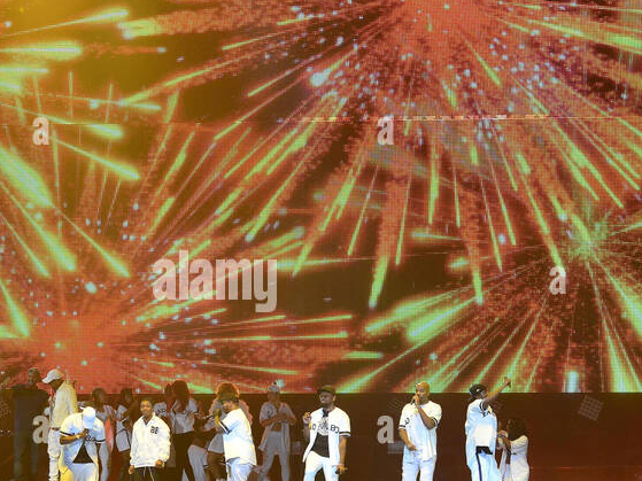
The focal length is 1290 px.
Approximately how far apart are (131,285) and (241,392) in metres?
2.28

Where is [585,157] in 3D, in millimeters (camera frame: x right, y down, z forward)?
(3763, -1166, 19040)

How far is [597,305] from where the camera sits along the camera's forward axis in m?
18.9

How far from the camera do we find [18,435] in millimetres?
18130

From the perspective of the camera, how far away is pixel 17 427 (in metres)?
18.1

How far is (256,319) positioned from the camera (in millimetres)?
19014

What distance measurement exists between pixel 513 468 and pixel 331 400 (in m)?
2.54

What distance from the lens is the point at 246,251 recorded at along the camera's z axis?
19137 millimetres

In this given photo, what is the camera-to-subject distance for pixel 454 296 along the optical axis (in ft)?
62.4

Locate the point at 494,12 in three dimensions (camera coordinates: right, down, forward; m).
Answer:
(2.45, -3.24, 18.97)

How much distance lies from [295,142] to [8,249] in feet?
15.0

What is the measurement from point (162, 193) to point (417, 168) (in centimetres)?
376

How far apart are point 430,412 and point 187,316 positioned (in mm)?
4259

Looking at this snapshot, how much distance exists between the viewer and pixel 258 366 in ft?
62.1

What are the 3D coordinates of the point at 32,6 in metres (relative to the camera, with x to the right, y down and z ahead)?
(-4.26, -3.46, 19.09)

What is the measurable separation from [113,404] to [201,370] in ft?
4.62

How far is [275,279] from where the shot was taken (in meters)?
19.1

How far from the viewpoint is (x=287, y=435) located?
1807 cm
